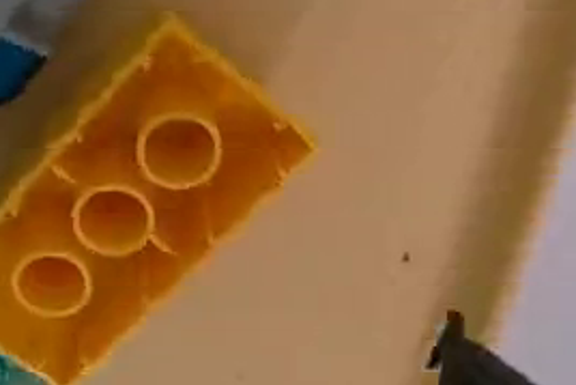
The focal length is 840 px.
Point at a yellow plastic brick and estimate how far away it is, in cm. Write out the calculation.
Pixel: (168, 153)
Opposite edges: (45, 147), (177, 280)
Apparent size = sqrt((177 - 45)^2 + (280 - 147)^2) = 187 px
Physical size: about 3.2 cm
Depth = focal length * physical size / apparent size = 840 * 3.2 / 187 = 14.4 cm
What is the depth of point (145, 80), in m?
0.13
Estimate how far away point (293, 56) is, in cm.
15.0
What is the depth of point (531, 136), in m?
0.15
